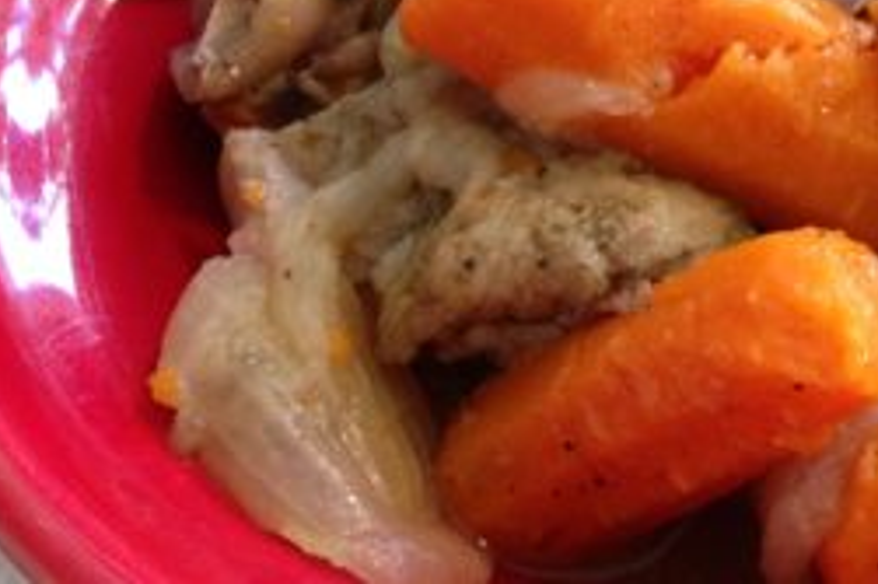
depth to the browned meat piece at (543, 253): 26.9cm
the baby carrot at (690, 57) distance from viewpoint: 27.8cm
